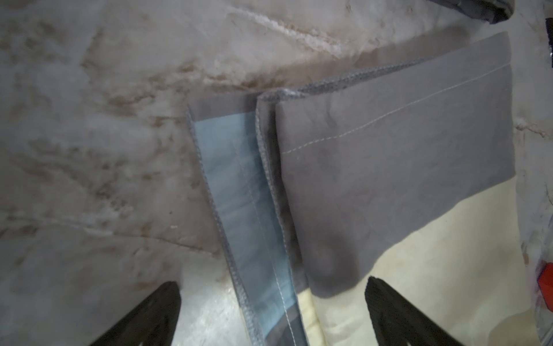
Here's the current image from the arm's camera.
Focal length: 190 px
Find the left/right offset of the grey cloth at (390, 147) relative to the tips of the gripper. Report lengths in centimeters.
right by 7.2 centimeters
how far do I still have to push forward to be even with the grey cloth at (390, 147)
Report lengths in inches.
2.0 inches
